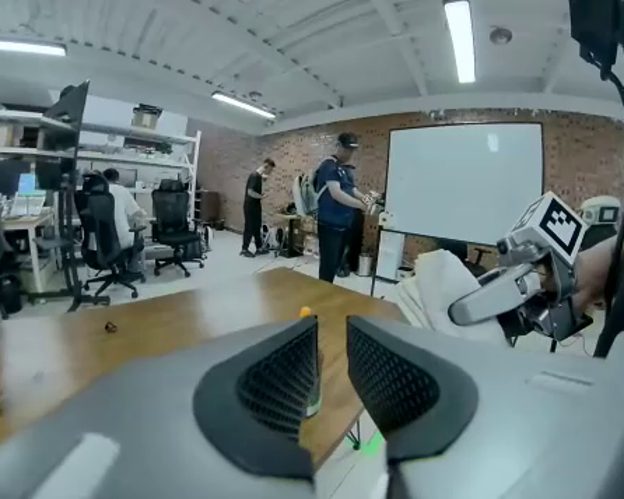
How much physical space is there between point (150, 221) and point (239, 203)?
2934 millimetres

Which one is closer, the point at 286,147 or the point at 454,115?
the point at 454,115

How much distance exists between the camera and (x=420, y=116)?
8.008 feet

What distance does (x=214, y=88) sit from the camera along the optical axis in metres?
2.92

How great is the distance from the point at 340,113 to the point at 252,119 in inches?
84.55

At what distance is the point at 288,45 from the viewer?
73.65 inches

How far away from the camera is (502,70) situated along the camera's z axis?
4.706 ft

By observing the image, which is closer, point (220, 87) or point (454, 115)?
point (454, 115)

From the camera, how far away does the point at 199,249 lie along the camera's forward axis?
10.158ft

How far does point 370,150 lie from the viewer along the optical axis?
297.3cm

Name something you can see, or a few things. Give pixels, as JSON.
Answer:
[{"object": "bottle", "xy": [308, 313]}]

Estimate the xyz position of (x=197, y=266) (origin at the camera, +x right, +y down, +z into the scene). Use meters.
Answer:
(-1.589, 0.267, 2.849)

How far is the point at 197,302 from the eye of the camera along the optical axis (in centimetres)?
58.5

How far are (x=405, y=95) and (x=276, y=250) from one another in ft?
11.05

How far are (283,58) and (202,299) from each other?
9.815 ft

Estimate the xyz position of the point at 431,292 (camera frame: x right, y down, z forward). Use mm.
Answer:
(126, 50, 207)

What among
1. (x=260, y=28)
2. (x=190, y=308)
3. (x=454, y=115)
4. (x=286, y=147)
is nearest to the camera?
(x=190, y=308)

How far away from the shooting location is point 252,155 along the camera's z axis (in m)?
4.71
